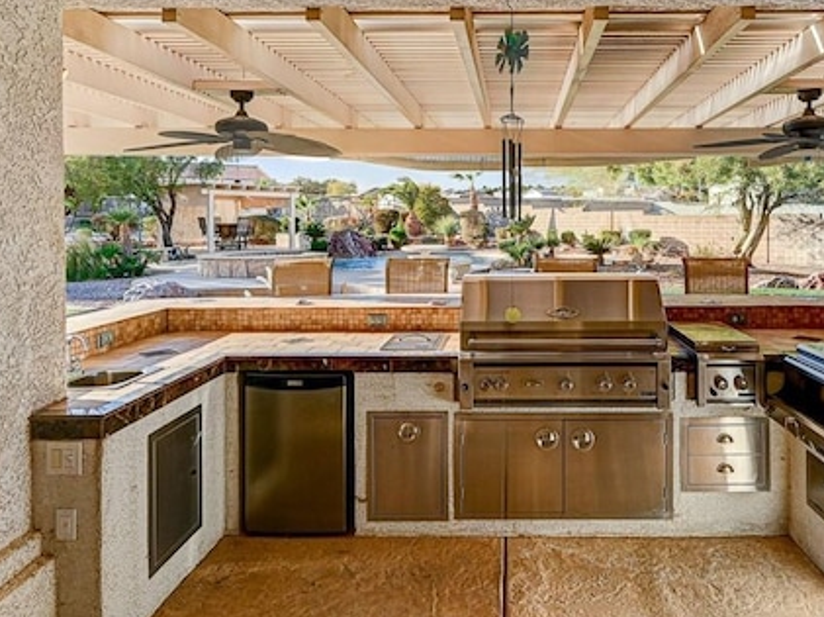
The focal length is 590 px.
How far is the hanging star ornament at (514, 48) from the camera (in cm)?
311.5
